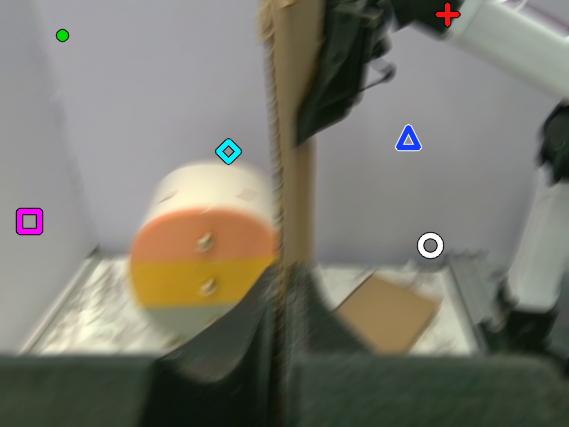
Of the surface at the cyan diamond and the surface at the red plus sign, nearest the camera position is the surface at the red plus sign.
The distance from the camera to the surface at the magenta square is 779 mm.
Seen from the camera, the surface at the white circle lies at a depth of 944 mm.
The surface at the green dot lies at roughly 786 mm from the camera.
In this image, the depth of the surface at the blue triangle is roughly 831 mm.
